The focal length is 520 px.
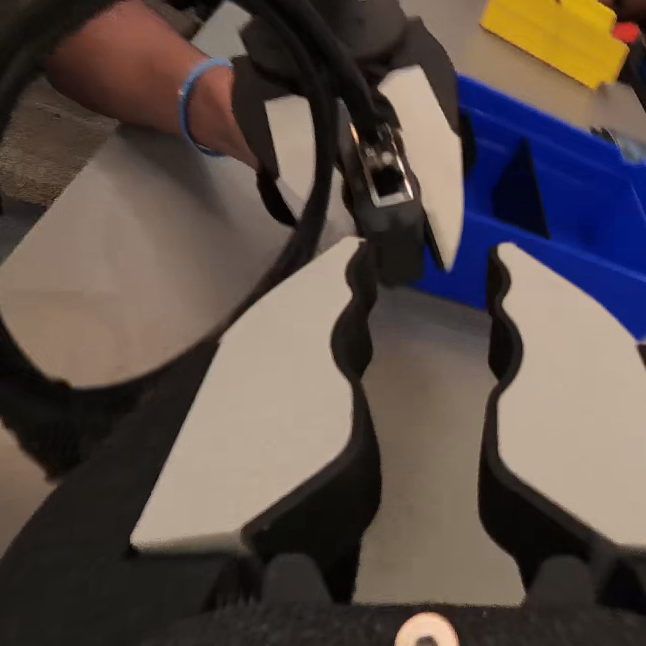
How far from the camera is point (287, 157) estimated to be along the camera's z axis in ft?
0.688

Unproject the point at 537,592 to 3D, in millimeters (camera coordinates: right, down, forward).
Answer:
(24, 29, 55)

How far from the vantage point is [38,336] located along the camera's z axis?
334mm

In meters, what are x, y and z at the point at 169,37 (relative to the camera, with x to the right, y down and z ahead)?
(-0.108, -0.215, 0.405)

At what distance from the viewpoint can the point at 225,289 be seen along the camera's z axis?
386 mm

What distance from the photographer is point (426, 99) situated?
20.9 cm

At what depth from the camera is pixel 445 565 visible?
311mm

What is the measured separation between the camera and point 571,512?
0.062m

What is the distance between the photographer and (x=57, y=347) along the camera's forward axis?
1.093 feet

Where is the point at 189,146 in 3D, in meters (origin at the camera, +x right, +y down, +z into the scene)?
(-0.104, -0.151, 0.461)

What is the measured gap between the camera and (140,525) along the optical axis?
71mm

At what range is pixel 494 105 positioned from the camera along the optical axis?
487 mm
